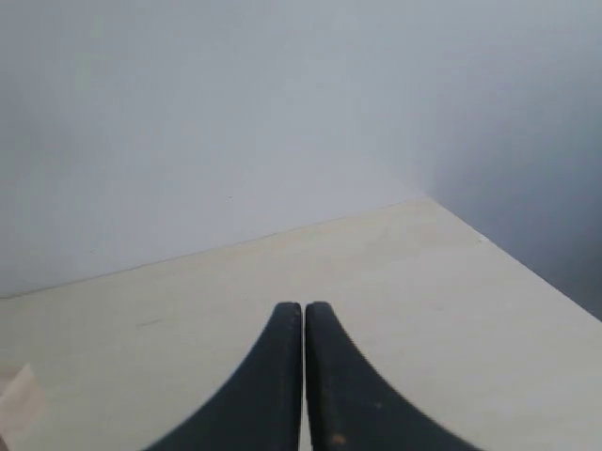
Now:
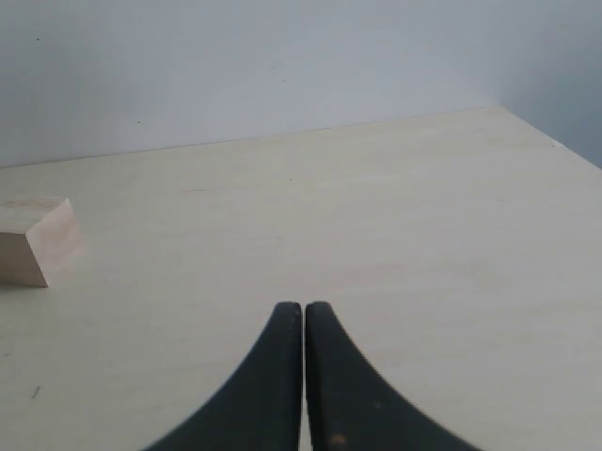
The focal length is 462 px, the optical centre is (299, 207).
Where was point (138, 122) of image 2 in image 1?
[92, 251]
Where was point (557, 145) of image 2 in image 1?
[483, 238]
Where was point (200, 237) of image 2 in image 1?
[161, 380]
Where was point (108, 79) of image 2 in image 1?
[59, 216]
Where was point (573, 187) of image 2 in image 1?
[499, 287]
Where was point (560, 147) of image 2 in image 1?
[486, 241]
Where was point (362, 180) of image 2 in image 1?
[313, 295]
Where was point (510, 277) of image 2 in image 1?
[451, 398]
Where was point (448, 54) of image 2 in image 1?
[378, 160]
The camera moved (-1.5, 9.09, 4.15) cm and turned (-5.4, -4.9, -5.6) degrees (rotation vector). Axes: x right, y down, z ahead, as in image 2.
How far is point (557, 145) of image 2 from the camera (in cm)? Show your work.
In image 1: (483, 238)
Lens distortion: small
Without the rotation = (483, 238) rotated by (5.4, 4.9, 5.6) degrees = (528, 215)
Disparity in y = 215 - 145 = 70 px
Pixels from centre = 215 - 207 = 8 px
Depth = (focal length * move down - pixels from centre * move ahead) / disparity = (462 * 9.09 - 8 * 4.15) / 70 = (4199.58 - 33.2) / 70 = 4166.38 / 70 = 59.5 cm
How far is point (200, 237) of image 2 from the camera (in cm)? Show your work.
In image 1: (161, 380)
Lens distortion: small
Without the rotation = (161, 380) rotated by (5.4, 4.9, 5.6) degrees = (193, 317)
Disparity in y = 317 - 237 = 80 px
Pixels from centre = 317 - 207 = 110 px
Depth = (focal length * move down - pixels from centre * move ahead) / disparity = (462 * 9.09 - 110 * 4.15) / 80 = (4199.58 - 456.5) / 80 = 3743.08 / 80 = 46.8 cm
